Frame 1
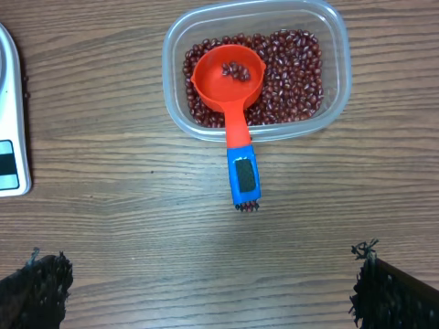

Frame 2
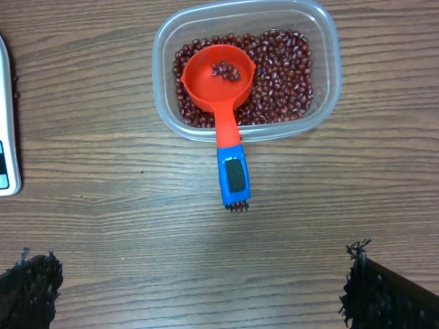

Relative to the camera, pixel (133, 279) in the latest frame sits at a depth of 32.8 cm.
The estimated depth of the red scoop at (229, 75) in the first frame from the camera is 29.6 cm.
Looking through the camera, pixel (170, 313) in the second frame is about 32.6 cm away.
